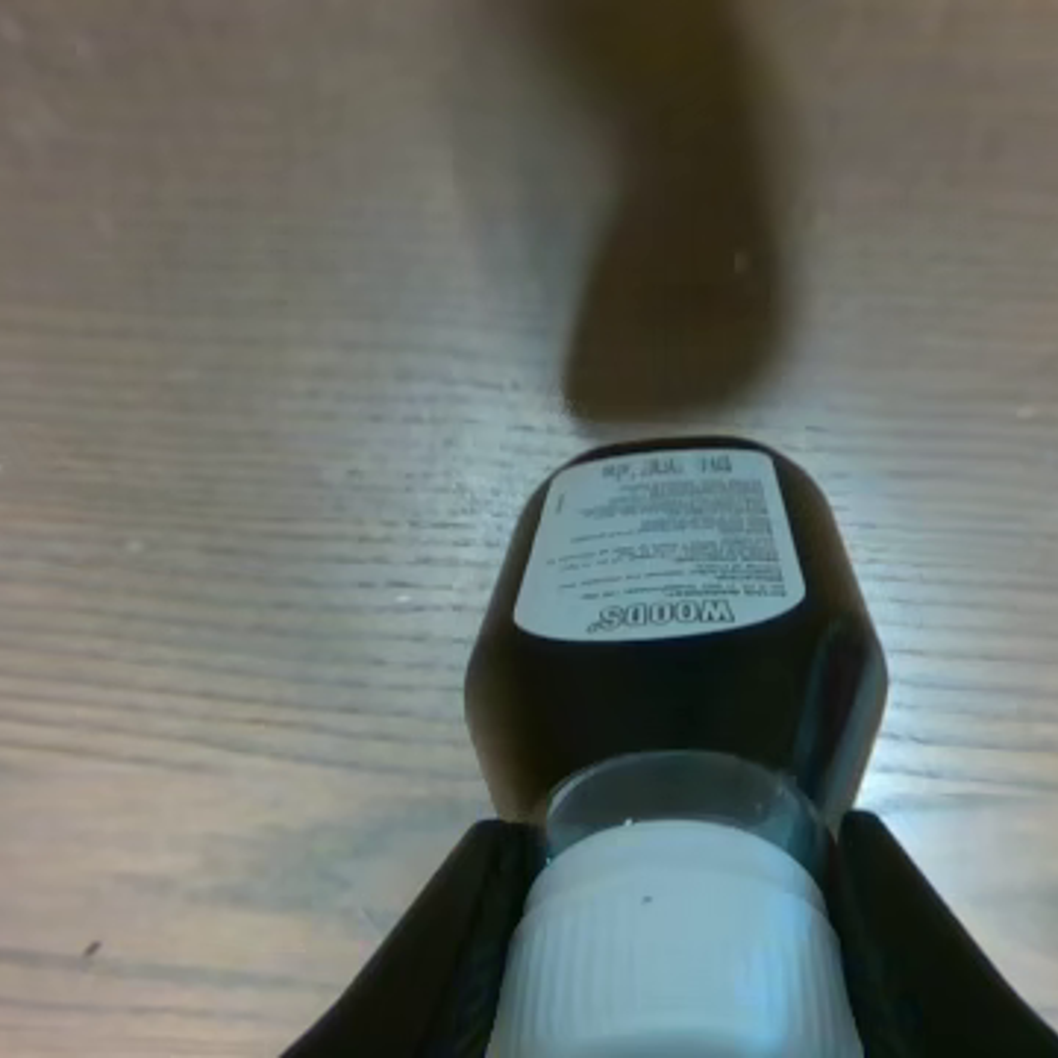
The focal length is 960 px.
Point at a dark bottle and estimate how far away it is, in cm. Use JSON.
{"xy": [677, 636], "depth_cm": 10.0}
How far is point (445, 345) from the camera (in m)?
0.184
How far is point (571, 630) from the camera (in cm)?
10.3
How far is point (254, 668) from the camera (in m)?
0.218
